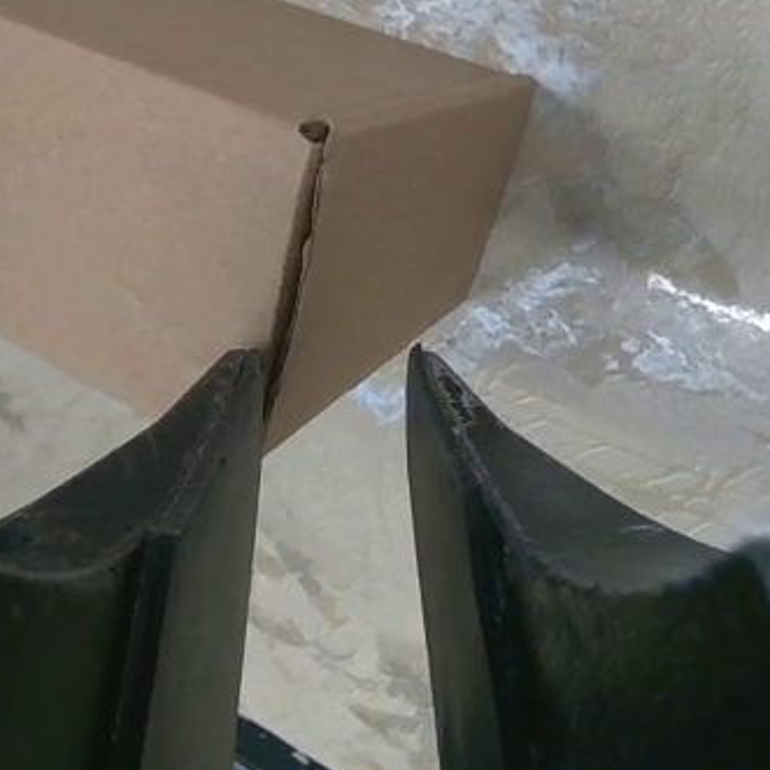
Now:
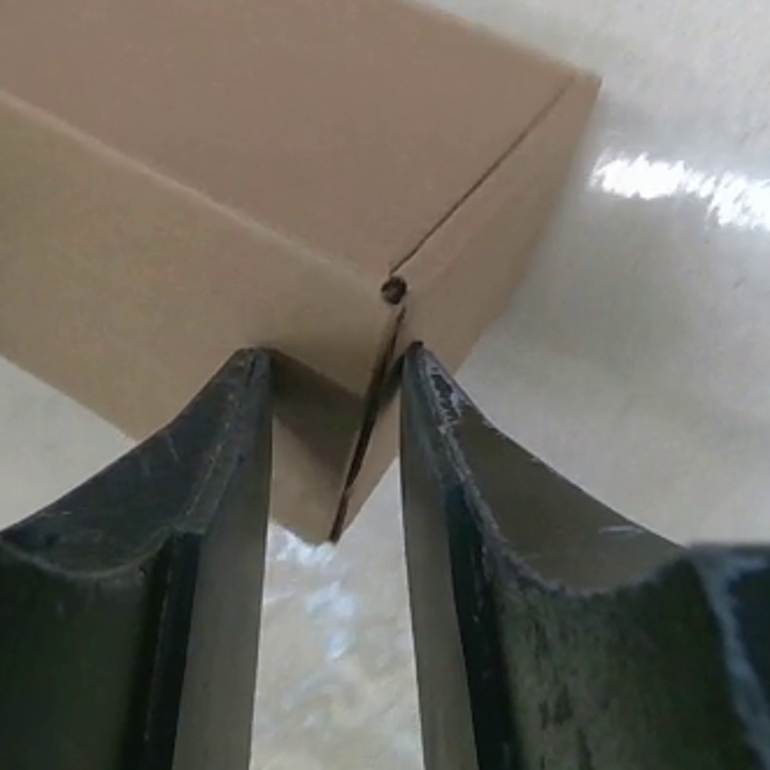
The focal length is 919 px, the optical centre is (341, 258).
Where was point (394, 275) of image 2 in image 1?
moved
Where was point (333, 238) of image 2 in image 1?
moved
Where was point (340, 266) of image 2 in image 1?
moved
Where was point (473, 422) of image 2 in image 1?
on the gripper
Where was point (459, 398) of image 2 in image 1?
on the gripper
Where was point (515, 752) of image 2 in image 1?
on the gripper
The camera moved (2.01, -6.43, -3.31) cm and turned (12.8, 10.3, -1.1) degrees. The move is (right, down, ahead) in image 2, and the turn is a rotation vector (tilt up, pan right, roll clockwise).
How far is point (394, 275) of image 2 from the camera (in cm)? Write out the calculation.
In image 1: it moved, so can't triangulate
Depth by eye ≈ 13.9 cm
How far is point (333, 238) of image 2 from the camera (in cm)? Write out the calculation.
In image 1: it moved, so can't triangulate
Depth by eye ≈ 14.3 cm
